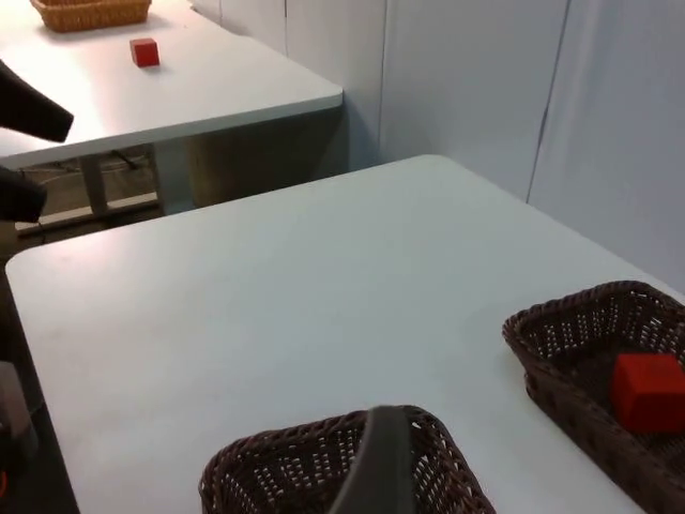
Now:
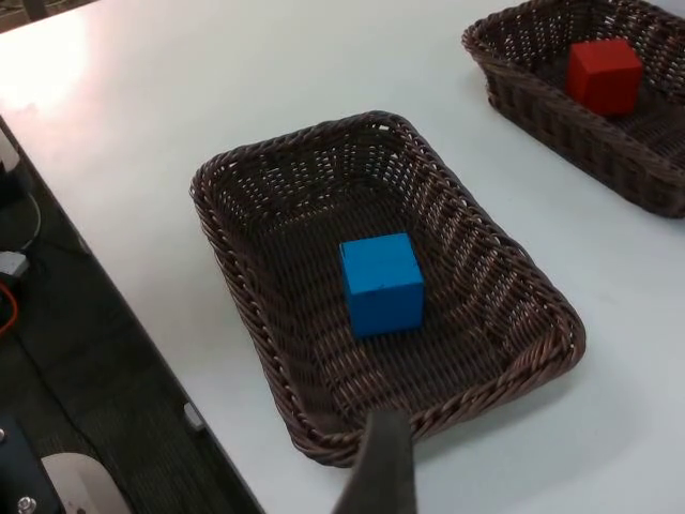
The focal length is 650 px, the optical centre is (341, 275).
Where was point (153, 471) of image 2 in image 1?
out of view
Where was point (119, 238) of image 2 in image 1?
[115, 513]
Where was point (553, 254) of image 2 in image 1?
out of view
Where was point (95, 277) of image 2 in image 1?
hidden
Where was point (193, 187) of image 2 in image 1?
[203, 481]
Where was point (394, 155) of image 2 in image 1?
[424, 458]
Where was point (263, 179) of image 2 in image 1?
[281, 469]
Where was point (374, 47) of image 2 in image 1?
[410, 307]
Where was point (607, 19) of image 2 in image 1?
[653, 320]
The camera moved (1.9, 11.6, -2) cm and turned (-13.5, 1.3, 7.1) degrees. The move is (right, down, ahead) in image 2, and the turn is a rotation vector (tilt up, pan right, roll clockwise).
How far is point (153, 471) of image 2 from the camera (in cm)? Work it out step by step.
Match in image 1: out of view, so can't triangulate
Estimated depth: about 125.9 cm
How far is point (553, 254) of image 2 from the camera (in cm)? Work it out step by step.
Match in image 1: out of view, so can't triangulate
Estimated depth: about 53.3 cm
